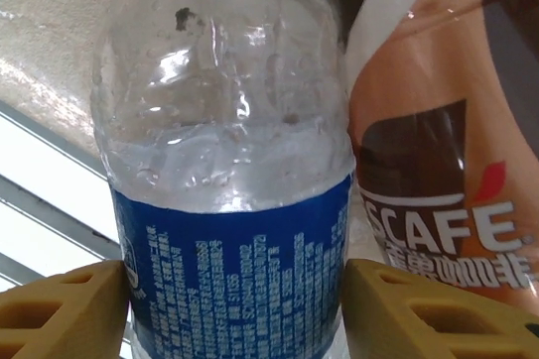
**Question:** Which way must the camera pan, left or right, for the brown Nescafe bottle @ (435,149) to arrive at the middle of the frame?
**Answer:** right

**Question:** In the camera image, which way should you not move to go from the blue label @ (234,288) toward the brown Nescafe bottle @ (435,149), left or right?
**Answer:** left

